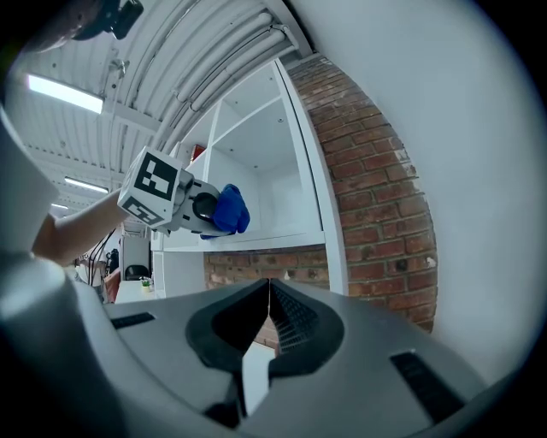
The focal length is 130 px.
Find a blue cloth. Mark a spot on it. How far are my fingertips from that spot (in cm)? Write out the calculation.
Where the fingertips would meet: at (264, 278), depth: about 10.7 cm
Blue cloth: at (230, 209), depth: about 22.3 cm
Forward = object depth - fingertip depth = 22.3 - 10.7 = 11.6 cm
Right of the fingertips: about -6.7 cm
Down from the fingertips: about -6.7 cm
Distance = sqrt(forward^2 + right^2 + down^2) = sqrt(11.6^2 + (-6.7)^2 + (-6.7)^2) = 15.0 cm
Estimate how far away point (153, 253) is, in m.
0.63
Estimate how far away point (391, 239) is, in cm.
31.5
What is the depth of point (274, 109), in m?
0.27
